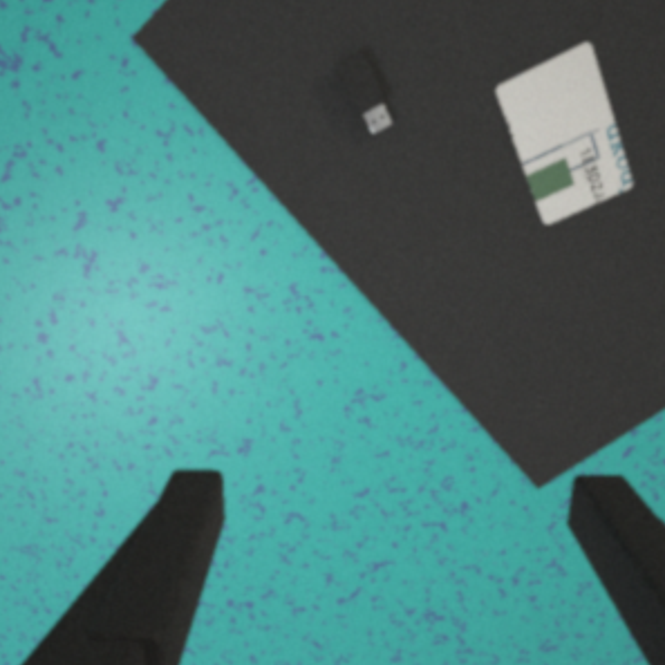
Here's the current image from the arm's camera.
By what amount is the point at (464, 641) deeper than the point at (433, 198)?
Answer: roughly 14.0 cm
Let me check the distance from the point at (90, 66) to the point at (464, 641).
Answer: roughly 49.8 cm
What's the 3D distance the card at (565, 133) to the point at (547, 330)?
Answer: roughly 12.1 cm
Estimate the camera's range to the card at (565, 133).
Answer: roughly 32.3 cm
Where along the depth axis is the point at (563, 442), counting from the camera?
Answer: roughly 40.2 cm
quick q: the point at (283, 204) under 63 cm from the cam?
Answer: yes
I'd like the distance from the camera to the point at (547, 330).
Answer: roughly 37.0 cm
The point at (249, 343): less than 20 cm from camera?
Answer: no
